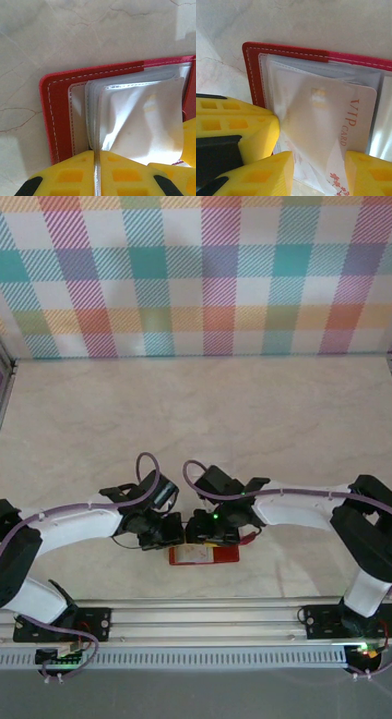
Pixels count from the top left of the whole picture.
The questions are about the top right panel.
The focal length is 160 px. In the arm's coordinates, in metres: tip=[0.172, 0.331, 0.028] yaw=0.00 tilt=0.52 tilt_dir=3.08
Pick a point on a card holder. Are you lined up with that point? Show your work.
Card holder: pixel (253, 73)
Going straight down, the gripper lands at: (324, 151)
Offset right in the image ≈ -0.058 m
Offset up in the image ≈ 0.041 m
Image right, in the arm's axes = (cos(yaw), sin(yaw)) = (cos(0.00), sin(0.00)) = (1.000, 0.000)
Image up, in the arm's axes = (-sin(yaw), cos(yaw)) = (0.000, 1.000)
Move = offset right * image right + offset up * image up = -0.058 * (1.000, 0.000) + 0.041 * (0.000, 1.000) = (-0.058, 0.041) m
New position = tip + move = (0.172, 0.331) + (-0.058, 0.041) = (0.114, 0.372) m
Distance to move = sqrt((-0.058)^2 + 0.041^2) = 0.071 m
Lined up (within 0.02 m)? 0.071 >= 0.02, so no
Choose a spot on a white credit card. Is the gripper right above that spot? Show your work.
White credit card: pixel (345, 118)
Going straight down, the gripper lands at: (324, 151)
Offset right in the image ≈ 0.011 m
Offset up in the image ≈ 0.027 m
Image right, in the arm's axes = (cos(yaw), sin(yaw)) = (cos(0.00), sin(0.00)) = (1.000, 0.000)
Image up, in the arm's axes = (-sin(yaw), cos(yaw)) = (0.000, 1.000)
Move = offset right * image right + offset up * image up = 0.011 * (1.000, 0.000) + 0.027 * (0.000, 1.000) = (0.011, 0.027) m
New position = tip + move = (0.172, 0.331) + (0.011, 0.027) = (0.183, 0.358) m
Distance to move = sqrt(0.011^2 + 0.027^2) = 0.029 m
Lined up (within 0.02 m)? 0.029 >= 0.02, so no
